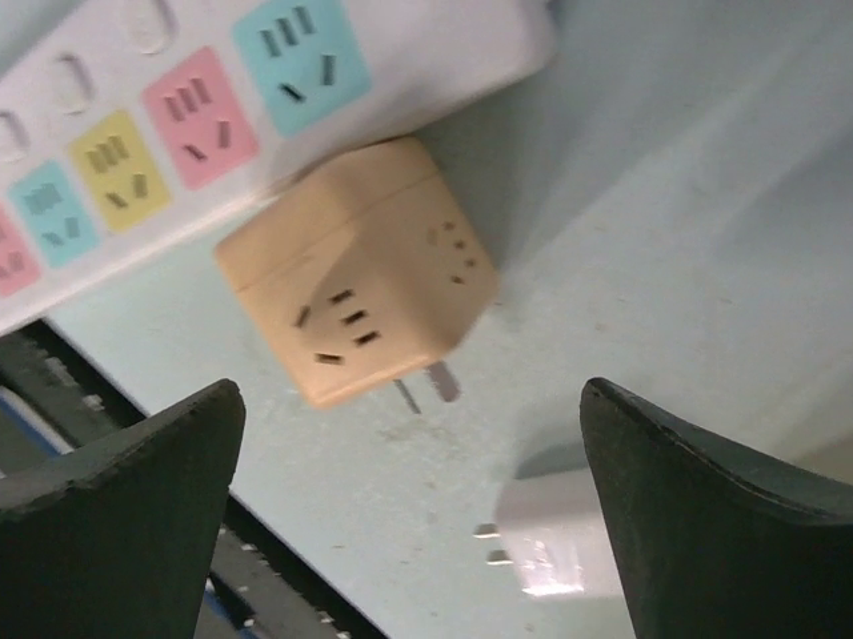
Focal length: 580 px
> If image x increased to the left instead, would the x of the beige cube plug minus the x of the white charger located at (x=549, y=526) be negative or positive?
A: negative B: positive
B: positive
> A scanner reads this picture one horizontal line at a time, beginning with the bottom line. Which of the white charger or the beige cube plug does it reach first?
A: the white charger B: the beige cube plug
A: the white charger
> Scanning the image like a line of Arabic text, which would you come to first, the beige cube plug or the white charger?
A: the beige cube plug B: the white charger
B: the white charger
